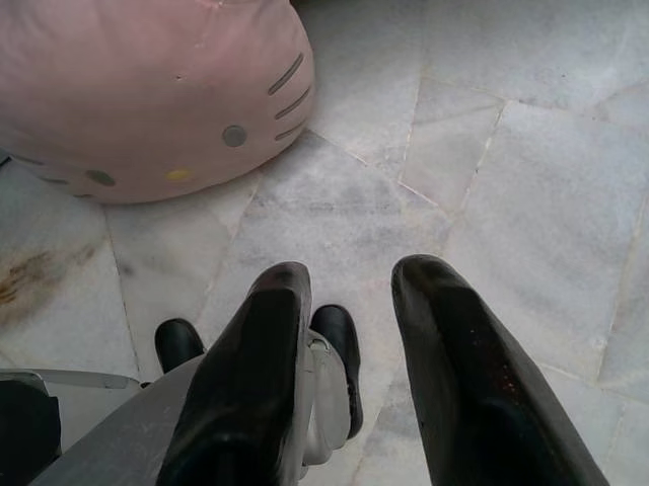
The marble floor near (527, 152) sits 644 mm from the camera.
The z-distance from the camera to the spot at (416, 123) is 663 mm.
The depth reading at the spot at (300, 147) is 673 mm.
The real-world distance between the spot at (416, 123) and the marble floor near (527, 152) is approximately 181 mm.
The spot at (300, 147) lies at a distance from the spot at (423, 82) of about 228 mm.
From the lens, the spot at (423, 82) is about 672 mm away.
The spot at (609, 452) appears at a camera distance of 582 mm.
